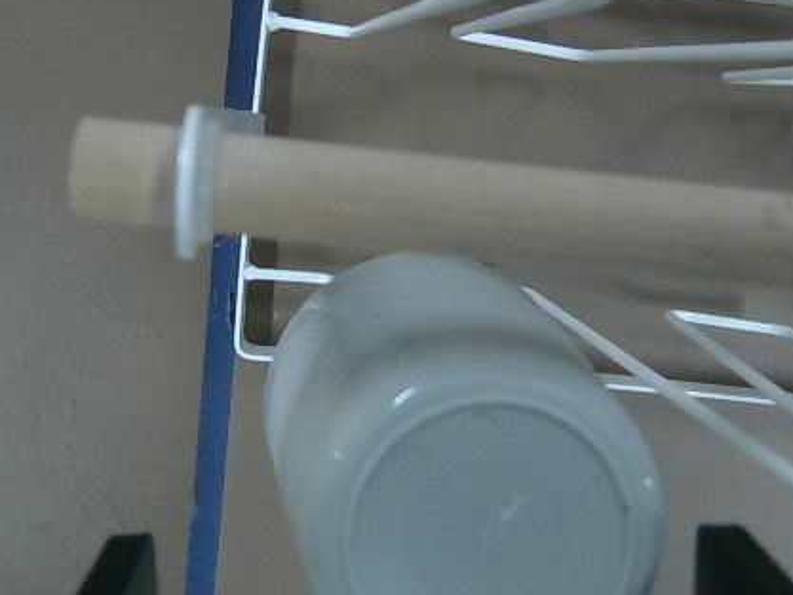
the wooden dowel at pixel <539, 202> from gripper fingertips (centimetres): 8
